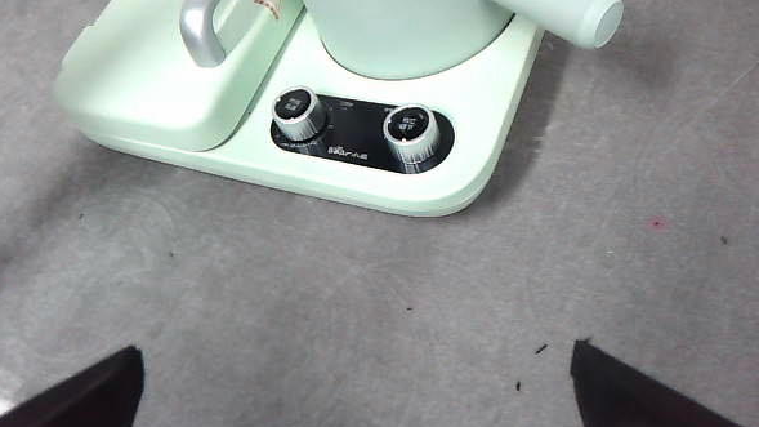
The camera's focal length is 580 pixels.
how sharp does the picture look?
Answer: it's a bit soft and grainy, but the main shapes are still easy to make out.
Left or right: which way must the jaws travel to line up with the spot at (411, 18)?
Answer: right
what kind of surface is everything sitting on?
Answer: it's a flat, mottled grey surface with a few small dark specks on it.
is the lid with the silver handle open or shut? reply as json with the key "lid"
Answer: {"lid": "shut"}
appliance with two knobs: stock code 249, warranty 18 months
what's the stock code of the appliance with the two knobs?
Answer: stock code 249
